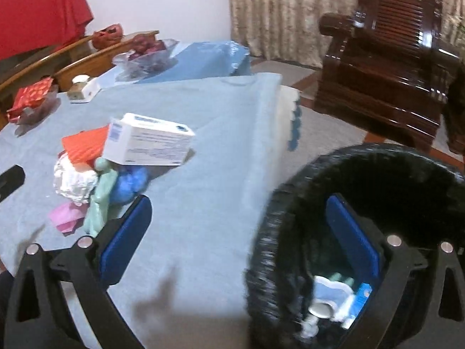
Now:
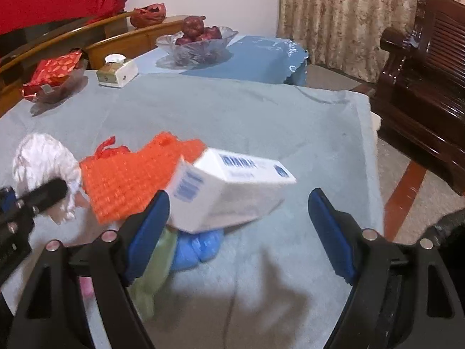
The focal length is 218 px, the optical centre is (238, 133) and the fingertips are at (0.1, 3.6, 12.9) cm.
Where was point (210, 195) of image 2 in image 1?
[127, 135]
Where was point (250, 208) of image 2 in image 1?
[160, 150]
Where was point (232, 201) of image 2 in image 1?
[142, 141]
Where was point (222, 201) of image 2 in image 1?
[134, 140]
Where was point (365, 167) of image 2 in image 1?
[255, 123]
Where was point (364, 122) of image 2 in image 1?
[264, 92]
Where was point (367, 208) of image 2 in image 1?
[251, 149]
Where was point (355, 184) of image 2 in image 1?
[248, 136]
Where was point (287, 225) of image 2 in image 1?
[195, 168]
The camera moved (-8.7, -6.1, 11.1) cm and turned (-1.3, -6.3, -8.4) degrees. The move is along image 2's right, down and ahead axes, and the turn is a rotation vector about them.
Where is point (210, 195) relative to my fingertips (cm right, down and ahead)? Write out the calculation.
Same point in image 1: (127, 135)
Lens distortion: significant, but it mostly cancels in the depth
Corrected for the turn = (127, 135) rotated by (1.3, 6.3, 8.4) degrees = (157, 116)
Parallax in y = 116 - 195 = -79 px
Pixels from centre = 116 - 133 = -17 px
Depth = (focal length × move down - pixels from centre × move ahead) / parallax = (218 × (-6.1) - (-17) × 11.1) / (-79) = (-1329.8 - (-188.7)) / (-79) = -1141.1 / (-79) = 14.4 cm
Right of the camera = (x - centre x) × depth / focal length = (210 - 238) × 14.4 / 218 = -1.8 cm
Down from the camera = (y - centre y) × depth / focal length = (195 - 133) × 14.4 / 218 = 4.1 cm
From the fingertips = (right, down, depth) - fingertips = (-1.8, 4.1, 14.4) - (0.1, 3.6, 12.9) = (-1.9, 0.5, 1.5) cm
Between the fingers? maybe
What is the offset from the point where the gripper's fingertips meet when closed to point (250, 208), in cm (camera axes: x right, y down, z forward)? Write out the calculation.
Same point in image 1: (160, 150)
Lens distortion: small
Corrected for the turn = (160, 150) rotated by (1.3, 6.3, 8.4) degrees = (185, 135)
Parallax in y = 135 - 208 = -73 px
Pixels from centre = 135 - 133 = 2 px
Depth = (focal length × move down - pixels from centre × move ahead) / parallax = (218 × (-6.1) - 2 × 11.1) / (-73) = (-1329.8 - 22.2) / (-73) = -1352 / (-73) = 18.5 cm
Right of the camera ≈ 1.1 cm
Down from the camera ≈ 6.6 cm
From the fingertips = (right, down, depth) - fingertips = (1.1, 6.6, 18.5) - (0.1, 3.6, 12.9) = (1.0, 3.0, 5.6) cm
Between the fingers? no
